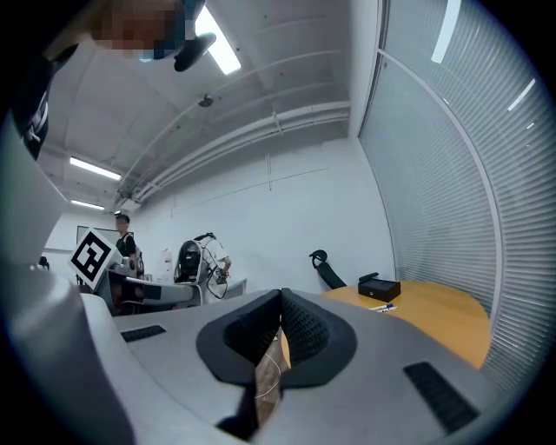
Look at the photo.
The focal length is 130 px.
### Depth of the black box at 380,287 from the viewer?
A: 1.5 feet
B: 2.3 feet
B: 2.3 feet

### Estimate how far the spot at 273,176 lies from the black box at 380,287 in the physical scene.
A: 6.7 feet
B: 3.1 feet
A: 6.7 feet

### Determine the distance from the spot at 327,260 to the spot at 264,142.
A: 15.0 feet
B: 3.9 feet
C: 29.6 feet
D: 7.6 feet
D: 7.6 feet

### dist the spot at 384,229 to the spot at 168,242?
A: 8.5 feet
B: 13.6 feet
B: 13.6 feet

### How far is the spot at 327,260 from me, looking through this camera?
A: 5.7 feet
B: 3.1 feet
A: 5.7 feet

